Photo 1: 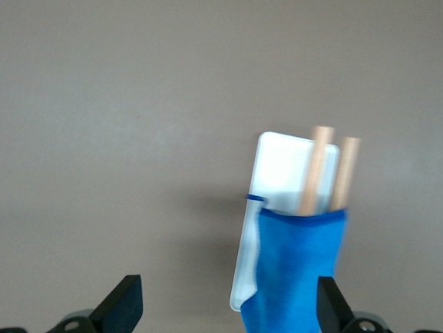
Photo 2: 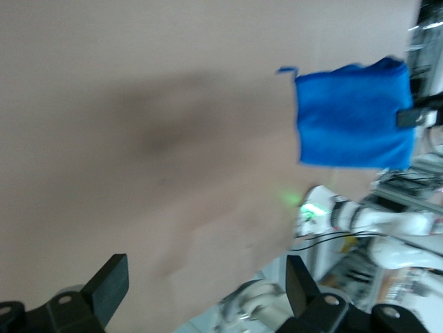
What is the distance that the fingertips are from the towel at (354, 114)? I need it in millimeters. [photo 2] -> 333
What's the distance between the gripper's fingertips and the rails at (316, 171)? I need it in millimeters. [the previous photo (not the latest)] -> 148
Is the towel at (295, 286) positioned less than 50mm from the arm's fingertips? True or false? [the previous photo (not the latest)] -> false
